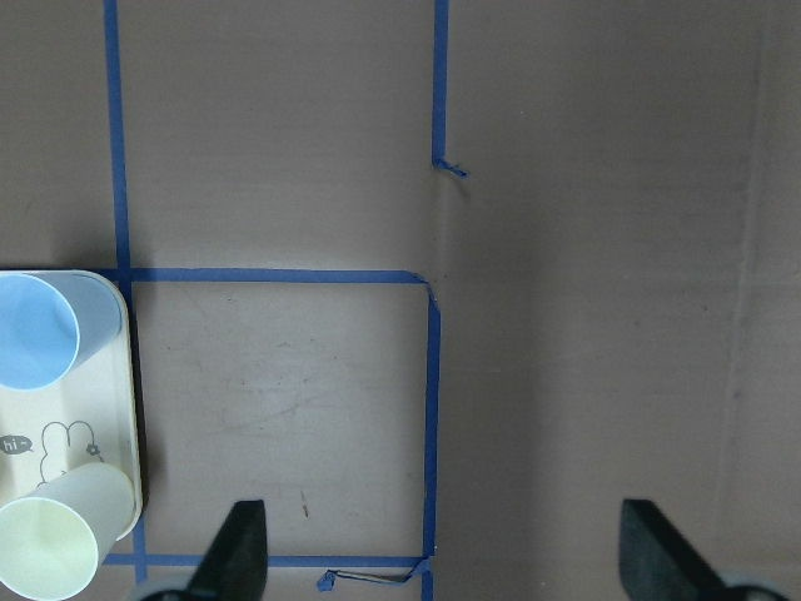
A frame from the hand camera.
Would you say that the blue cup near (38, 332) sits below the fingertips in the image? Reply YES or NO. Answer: NO
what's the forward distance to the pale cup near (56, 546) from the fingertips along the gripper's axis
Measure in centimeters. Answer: 25.8 centimeters
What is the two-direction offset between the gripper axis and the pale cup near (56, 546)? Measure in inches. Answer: left: 10.9 inches, down: 6.2 inches
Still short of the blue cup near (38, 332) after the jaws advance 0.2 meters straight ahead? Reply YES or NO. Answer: YES
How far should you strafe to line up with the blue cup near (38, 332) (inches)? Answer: left: 11.3 inches
